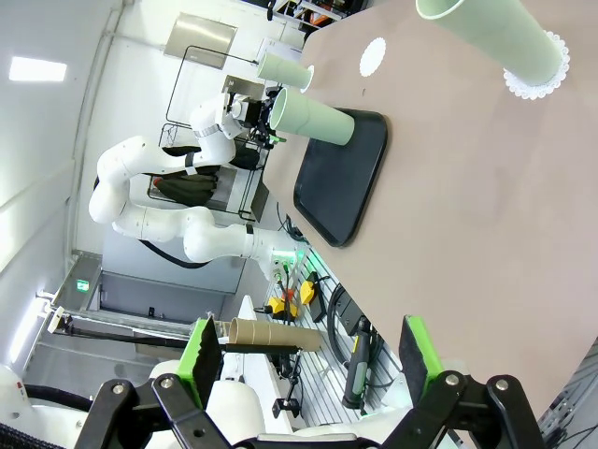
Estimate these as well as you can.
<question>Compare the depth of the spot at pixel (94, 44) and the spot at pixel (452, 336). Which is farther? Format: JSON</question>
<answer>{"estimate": "spot at pixel (94, 44)"}</answer>
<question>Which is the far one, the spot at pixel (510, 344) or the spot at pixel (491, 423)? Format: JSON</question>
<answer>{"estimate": "spot at pixel (510, 344)"}</answer>
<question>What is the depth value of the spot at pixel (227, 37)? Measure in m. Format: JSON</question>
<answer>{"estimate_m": 3.81}</answer>
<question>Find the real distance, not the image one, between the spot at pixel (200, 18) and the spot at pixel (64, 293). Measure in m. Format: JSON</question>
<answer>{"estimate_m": 4.10}</answer>
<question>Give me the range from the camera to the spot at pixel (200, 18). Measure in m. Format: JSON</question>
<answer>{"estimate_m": 3.63}</answer>
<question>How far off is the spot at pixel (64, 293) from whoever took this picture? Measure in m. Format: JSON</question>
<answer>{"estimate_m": 3.84}</answer>
